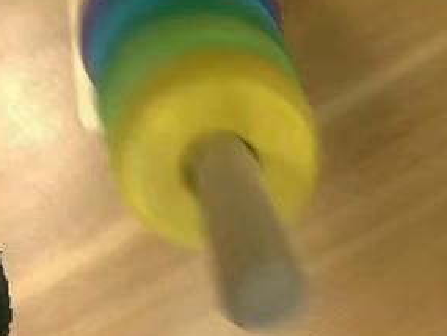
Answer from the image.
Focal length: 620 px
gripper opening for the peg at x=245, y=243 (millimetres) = 14
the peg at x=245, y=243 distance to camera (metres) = 0.102
